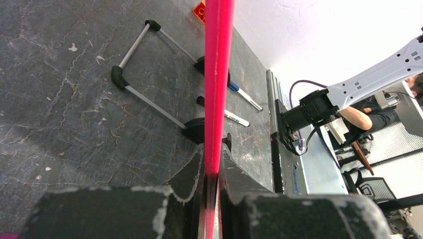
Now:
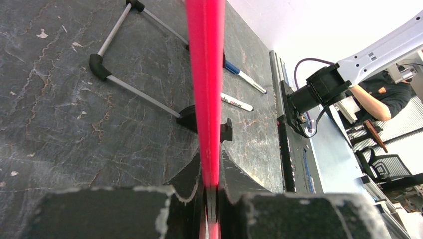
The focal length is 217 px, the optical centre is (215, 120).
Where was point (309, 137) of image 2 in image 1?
[299, 155]
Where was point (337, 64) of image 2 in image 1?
[327, 90]
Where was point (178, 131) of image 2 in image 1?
[182, 141]
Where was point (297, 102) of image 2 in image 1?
[289, 121]
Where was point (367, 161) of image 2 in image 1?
[354, 182]
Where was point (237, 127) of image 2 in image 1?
[234, 141]
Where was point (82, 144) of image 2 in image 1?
[101, 147]
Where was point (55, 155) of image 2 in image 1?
[80, 155]
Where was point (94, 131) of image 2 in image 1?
[112, 136]
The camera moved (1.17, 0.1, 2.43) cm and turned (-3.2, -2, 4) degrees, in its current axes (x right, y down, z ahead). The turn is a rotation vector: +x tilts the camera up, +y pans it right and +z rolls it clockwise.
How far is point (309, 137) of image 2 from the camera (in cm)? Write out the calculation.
In image 1: (299, 155)
Lens distortion: small
Without the rotation = (299, 155) rotated by (3.2, 2, -4) degrees = (309, 137)
Disparity in x = 309 - 309 = 0 px, too small to triangulate
Depth by eye ~ 57.0 cm
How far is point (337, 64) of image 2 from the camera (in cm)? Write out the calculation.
In image 1: (327, 90)
Lens distortion: small
Without the rotation = (327, 90) rotated by (3.2, 2, -4) degrees = (335, 69)
Disparity in y = 69 - 64 = 5 px, too small to triangulate
Depth by eye ~ 48.6 cm
